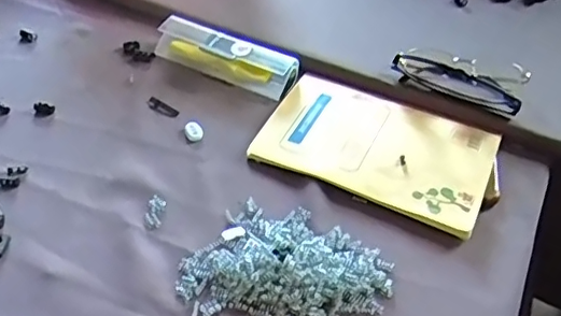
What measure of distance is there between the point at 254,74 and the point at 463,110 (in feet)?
0.72

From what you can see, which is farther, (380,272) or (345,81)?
(345,81)

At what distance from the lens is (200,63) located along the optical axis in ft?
2.14

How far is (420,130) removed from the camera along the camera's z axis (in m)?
0.57

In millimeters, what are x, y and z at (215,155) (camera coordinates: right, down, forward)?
(-60, -2, 558)

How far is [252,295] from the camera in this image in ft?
1.45

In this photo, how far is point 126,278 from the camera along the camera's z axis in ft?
1.49

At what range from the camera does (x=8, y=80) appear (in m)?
0.62

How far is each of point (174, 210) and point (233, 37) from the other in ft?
0.74

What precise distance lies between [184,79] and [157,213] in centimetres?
19.0

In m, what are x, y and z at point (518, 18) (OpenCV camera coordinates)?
(0.294, -0.172, 0.741)

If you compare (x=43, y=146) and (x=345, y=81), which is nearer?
(x=43, y=146)

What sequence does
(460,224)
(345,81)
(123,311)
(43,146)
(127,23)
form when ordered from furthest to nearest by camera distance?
(127,23) > (345,81) > (43,146) > (460,224) > (123,311)

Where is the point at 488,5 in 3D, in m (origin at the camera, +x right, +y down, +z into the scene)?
(0.263, -0.193, 0.759)

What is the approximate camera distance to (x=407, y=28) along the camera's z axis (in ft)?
2.46

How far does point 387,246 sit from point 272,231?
9.4cm

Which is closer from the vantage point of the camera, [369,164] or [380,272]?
[380,272]

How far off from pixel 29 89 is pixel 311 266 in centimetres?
35.5

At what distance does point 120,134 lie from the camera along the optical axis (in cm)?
57.2

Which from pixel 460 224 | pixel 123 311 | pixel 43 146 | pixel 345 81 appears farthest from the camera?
pixel 345 81

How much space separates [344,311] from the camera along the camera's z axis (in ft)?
1.45

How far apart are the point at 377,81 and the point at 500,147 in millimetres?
141

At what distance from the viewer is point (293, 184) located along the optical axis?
536 mm
